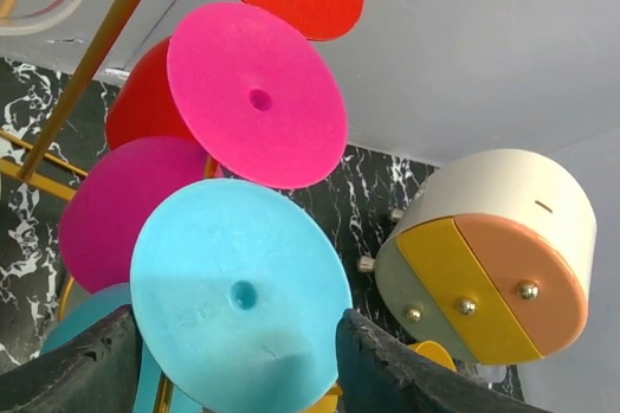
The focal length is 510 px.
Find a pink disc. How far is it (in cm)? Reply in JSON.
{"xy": [254, 90], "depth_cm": 18.4}
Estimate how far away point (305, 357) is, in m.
0.153
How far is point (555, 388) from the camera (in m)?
0.917
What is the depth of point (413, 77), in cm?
65.3
